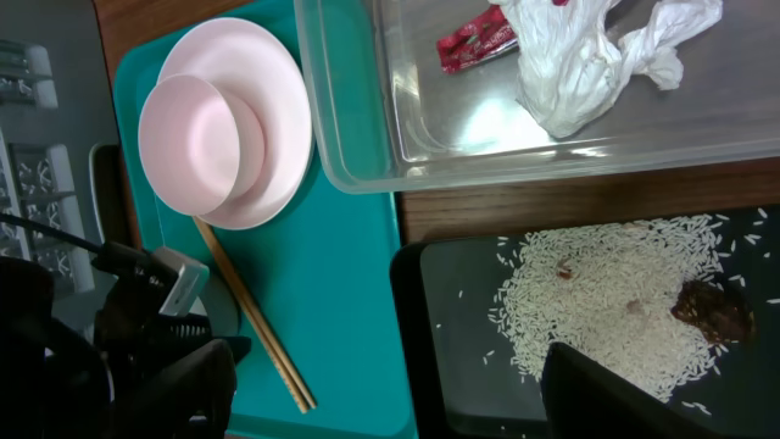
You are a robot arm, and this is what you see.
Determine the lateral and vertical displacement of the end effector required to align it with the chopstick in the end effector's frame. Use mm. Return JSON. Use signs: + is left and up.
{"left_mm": 101, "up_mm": -226}
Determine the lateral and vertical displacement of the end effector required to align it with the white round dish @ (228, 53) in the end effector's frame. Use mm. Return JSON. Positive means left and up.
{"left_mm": 149, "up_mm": 59}
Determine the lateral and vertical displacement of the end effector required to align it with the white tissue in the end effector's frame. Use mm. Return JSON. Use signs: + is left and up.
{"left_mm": -104, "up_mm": 55}
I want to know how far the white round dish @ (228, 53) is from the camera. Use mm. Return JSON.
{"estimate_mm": 366}
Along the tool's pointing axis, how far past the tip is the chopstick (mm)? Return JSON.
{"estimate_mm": 221}
